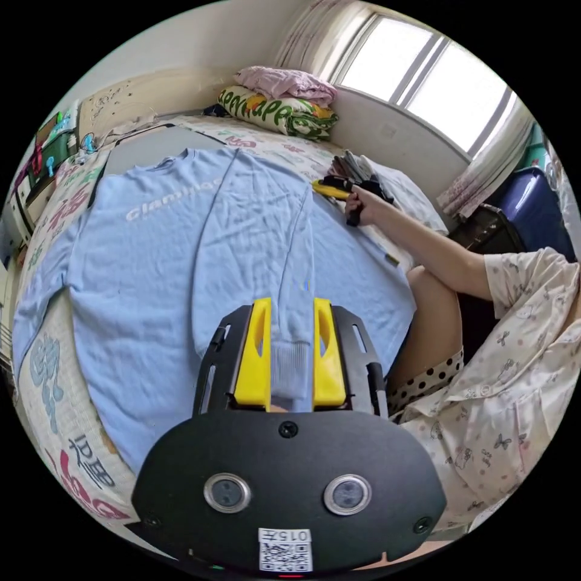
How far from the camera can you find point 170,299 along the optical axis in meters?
0.223

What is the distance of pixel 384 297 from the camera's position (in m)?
0.362

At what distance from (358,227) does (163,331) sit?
1.803 feet

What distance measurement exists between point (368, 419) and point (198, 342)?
0.708 feet

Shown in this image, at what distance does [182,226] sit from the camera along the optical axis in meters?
0.288

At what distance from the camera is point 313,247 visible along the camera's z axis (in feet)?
1.173

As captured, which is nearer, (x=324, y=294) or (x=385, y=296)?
(x=324, y=294)

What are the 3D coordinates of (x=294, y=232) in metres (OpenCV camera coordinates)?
(0.005, -0.139, 0.355)

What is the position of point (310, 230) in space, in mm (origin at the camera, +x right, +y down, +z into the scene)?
(43, -149, 371)

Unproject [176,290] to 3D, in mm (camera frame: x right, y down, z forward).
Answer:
(-183, -8, 232)

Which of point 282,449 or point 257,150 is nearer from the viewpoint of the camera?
point 282,449

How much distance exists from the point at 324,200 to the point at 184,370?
55.9 centimetres

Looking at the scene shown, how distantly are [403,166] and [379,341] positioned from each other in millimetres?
1620

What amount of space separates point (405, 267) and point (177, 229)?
2.143 feet

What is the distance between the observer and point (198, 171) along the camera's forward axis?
39.1cm

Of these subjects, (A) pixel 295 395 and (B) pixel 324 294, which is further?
(B) pixel 324 294

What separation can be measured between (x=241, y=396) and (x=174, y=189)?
51.5 centimetres

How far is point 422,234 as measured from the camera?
1.093 feet

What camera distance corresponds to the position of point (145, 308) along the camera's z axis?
0.663ft

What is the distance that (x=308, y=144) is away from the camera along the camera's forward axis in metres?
1.032

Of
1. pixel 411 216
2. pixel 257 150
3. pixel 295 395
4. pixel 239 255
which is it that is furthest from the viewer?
pixel 257 150

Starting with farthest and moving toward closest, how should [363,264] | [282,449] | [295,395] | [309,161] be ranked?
1. [309,161]
2. [363,264]
3. [295,395]
4. [282,449]

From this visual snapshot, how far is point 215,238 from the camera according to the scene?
0.949 feet
